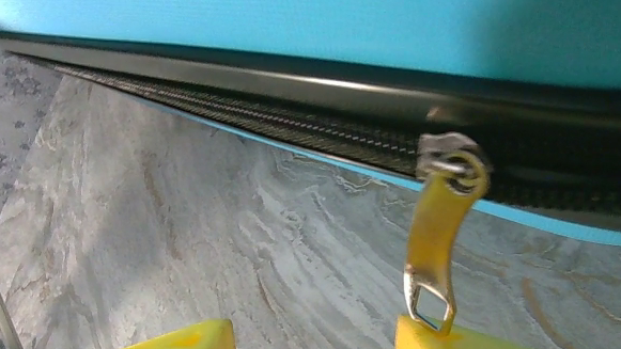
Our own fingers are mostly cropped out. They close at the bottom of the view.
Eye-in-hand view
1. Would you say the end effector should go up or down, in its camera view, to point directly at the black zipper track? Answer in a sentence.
Move up in the image.
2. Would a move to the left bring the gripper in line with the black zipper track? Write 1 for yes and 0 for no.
0
